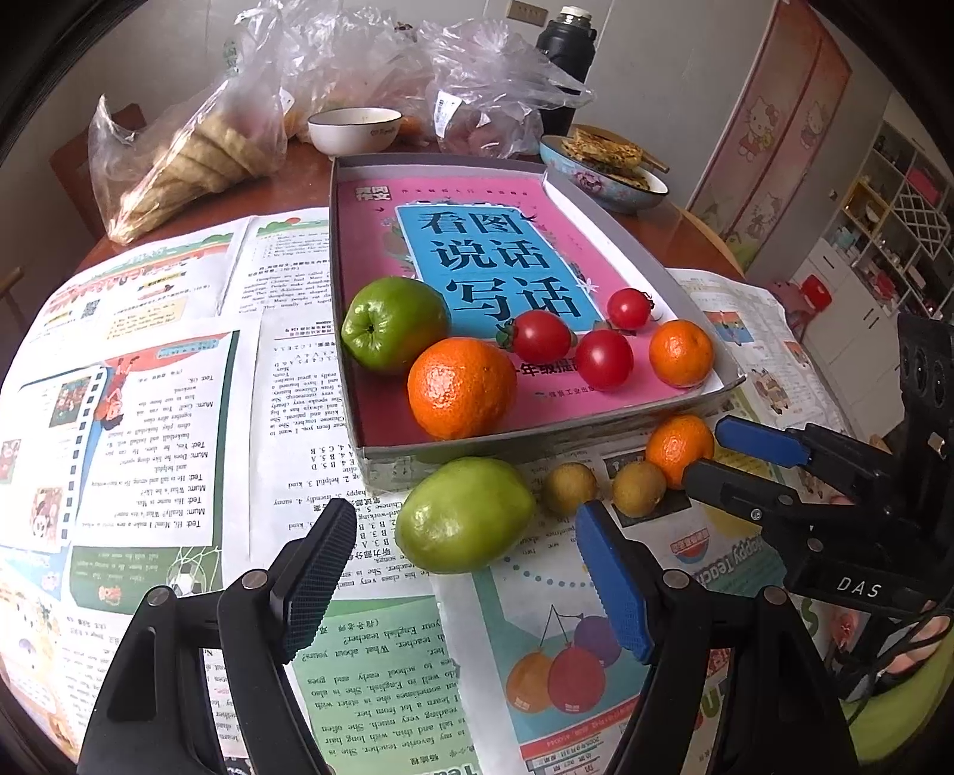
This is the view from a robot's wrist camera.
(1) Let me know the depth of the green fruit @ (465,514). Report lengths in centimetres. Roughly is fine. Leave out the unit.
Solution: 11
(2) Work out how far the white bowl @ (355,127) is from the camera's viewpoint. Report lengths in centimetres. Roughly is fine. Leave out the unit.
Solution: 29
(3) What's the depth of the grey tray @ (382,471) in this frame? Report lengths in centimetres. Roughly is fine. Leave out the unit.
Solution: 13
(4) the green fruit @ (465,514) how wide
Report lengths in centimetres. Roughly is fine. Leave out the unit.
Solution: 5
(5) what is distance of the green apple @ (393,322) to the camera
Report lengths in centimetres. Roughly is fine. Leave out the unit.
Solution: 14
